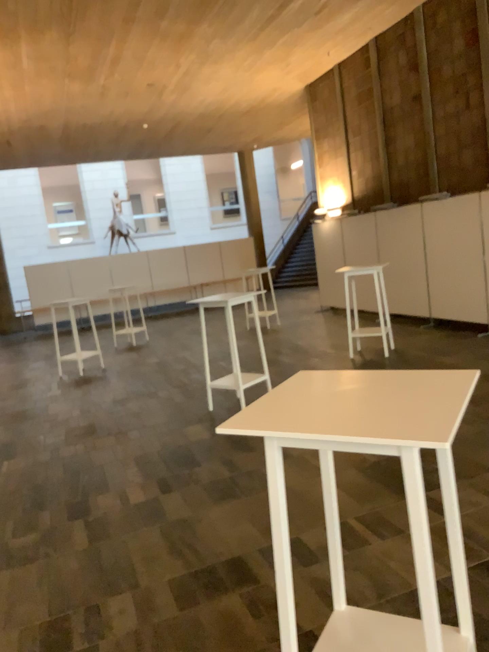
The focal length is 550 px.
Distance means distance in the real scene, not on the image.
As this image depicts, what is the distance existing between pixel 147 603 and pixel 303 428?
5.93 feet

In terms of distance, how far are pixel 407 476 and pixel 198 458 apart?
321cm

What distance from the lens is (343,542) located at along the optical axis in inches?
113

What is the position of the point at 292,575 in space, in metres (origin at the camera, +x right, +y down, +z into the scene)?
(0.23, 1.19, 2.55)

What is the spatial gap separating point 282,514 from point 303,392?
0.36 metres

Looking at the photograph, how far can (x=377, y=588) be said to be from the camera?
2.51 meters

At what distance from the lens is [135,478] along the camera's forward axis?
4.15m

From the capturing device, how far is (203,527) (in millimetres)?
3277

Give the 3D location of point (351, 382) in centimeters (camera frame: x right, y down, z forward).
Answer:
(33, 19, 166)

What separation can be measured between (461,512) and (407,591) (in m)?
0.63

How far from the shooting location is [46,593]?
2.85 m

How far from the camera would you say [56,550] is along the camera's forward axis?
328cm

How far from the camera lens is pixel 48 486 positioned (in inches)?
167

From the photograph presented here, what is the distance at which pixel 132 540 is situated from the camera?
3262 millimetres

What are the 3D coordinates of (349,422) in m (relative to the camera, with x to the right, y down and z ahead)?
(0.27, 0.26, 1.38)

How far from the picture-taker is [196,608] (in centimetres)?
257
